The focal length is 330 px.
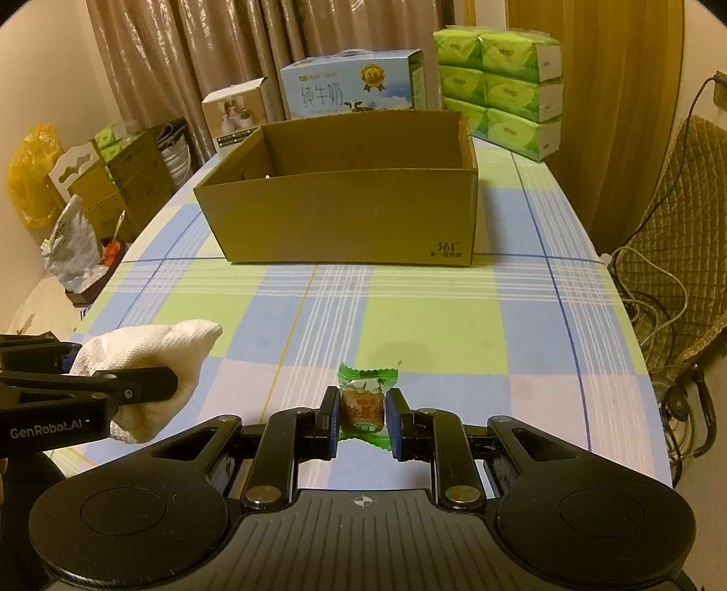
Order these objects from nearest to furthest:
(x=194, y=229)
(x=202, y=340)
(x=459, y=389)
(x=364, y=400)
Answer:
1. (x=364, y=400)
2. (x=202, y=340)
3. (x=459, y=389)
4. (x=194, y=229)

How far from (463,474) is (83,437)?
14.3cm

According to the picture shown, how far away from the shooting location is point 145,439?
0.16 meters

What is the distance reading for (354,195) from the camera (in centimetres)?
34.3

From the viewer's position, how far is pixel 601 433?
236mm

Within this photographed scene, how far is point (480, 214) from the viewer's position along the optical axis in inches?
18.12

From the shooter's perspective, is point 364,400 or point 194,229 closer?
point 364,400

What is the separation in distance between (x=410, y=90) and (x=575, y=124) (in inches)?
16.56

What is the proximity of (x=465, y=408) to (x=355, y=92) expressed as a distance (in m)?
0.59

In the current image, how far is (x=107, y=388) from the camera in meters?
0.12

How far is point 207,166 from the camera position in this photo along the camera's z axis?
74.7cm

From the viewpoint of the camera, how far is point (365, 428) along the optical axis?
0.444 ft

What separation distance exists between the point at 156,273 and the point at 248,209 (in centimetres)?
23.4

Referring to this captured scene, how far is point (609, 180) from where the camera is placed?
2.258ft

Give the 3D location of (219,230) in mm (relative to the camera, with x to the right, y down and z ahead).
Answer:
(-190, -113, 416)

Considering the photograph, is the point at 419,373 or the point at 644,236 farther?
the point at 644,236

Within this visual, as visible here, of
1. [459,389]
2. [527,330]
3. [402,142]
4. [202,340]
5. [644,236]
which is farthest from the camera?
[644,236]

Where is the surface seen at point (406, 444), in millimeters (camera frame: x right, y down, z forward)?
(13, 38, 95)

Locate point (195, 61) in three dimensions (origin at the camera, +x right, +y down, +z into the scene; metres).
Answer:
(-0.807, -1.224, 1.152)

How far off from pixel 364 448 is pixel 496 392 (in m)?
0.13

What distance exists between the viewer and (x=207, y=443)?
7.3 centimetres

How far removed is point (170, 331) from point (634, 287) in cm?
99.7

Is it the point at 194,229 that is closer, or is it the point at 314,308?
the point at 314,308
